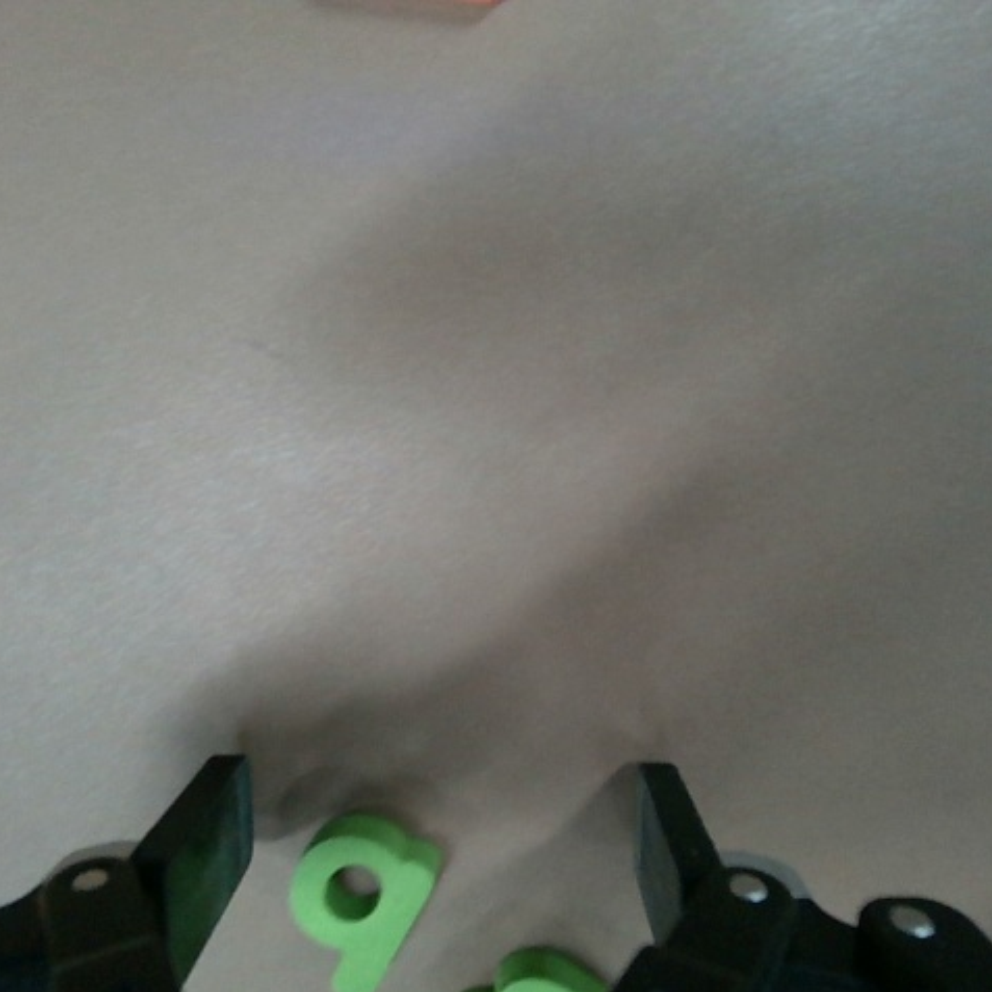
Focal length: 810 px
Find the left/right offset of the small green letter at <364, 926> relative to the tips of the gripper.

left by 14 mm

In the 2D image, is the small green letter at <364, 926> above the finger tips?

no

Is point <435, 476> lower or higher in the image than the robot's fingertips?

higher

